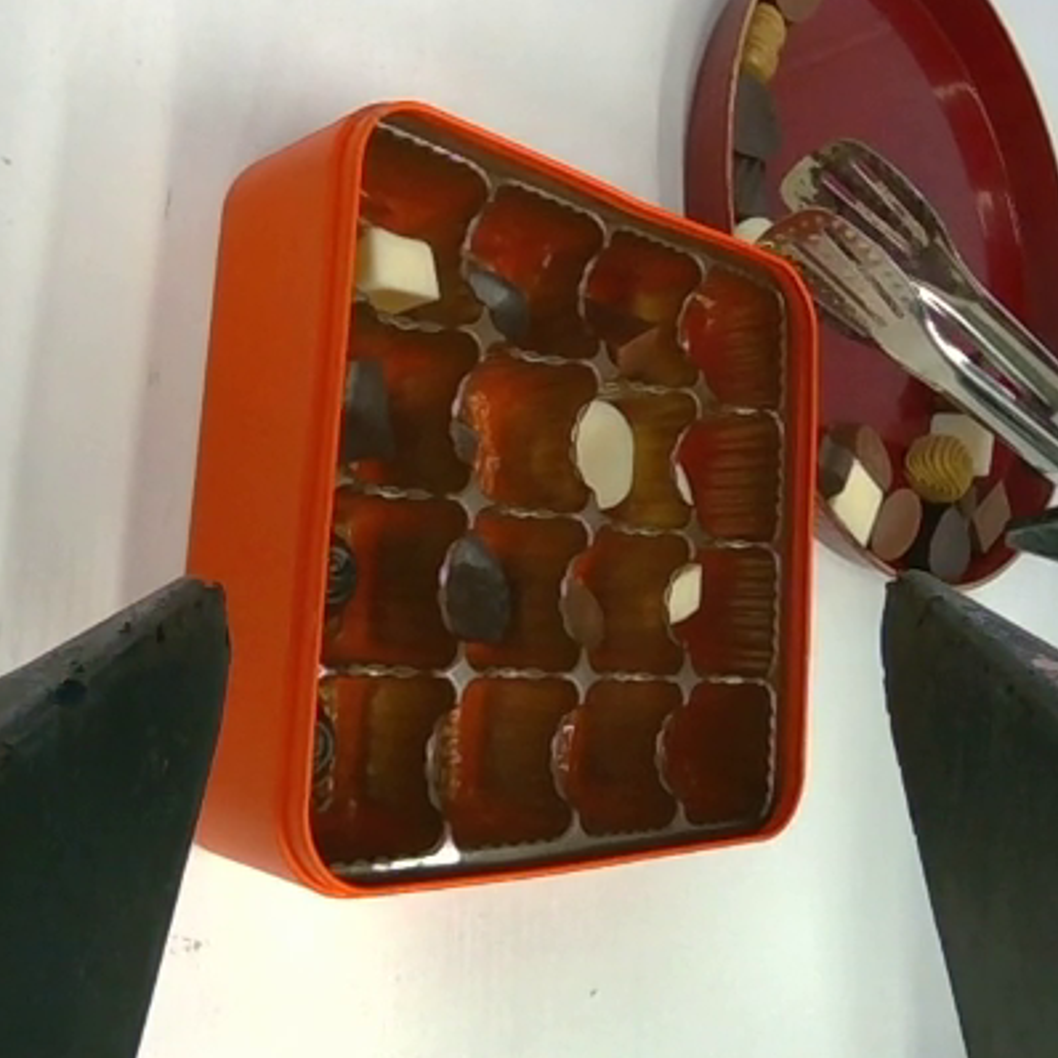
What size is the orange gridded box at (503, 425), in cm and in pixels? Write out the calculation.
Physical span ≈ 18.4 cm
Edges: (489, 878), (513, 147)
Span in pixels = √((513 − 489)² + (878 − 147)²) = 731 px
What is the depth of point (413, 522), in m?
0.30
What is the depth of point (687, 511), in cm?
35.8
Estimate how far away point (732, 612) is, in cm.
36.7
